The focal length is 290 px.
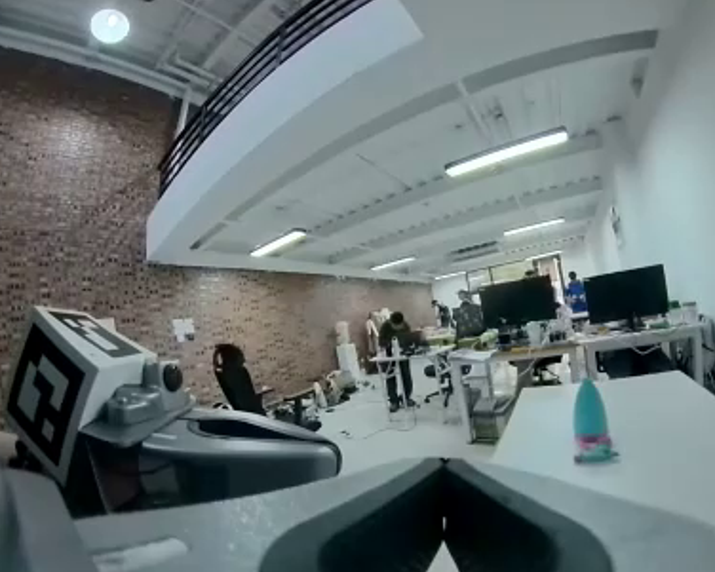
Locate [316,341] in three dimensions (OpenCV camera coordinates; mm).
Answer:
(-734, 953, 5147)

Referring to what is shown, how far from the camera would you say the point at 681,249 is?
125.5cm

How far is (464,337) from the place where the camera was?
2.43 m

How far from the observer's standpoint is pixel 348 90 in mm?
1576

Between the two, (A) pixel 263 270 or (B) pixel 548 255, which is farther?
(A) pixel 263 270

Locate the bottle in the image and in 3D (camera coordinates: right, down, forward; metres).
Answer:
(594, 417), at (0.474, 0.273, 0.423)

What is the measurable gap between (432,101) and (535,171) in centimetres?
208.4

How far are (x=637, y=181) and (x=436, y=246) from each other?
3.03 metres

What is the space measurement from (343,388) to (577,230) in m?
4.56

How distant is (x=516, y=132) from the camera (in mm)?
2412

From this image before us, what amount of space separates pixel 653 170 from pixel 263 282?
17.048 feet

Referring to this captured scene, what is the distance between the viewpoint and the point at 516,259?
3982mm

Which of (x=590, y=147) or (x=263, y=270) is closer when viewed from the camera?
(x=590, y=147)

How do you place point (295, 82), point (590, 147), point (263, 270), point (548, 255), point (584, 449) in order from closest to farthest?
point (584, 449), point (295, 82), point (590, 147), point (548, 255), point (263, 270)

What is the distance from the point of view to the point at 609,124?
2002 millimetres

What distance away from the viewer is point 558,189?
3441 millimetres

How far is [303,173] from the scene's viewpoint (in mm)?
2696

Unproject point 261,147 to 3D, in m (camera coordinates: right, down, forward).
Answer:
(-0.706, -0.967, 2.021)
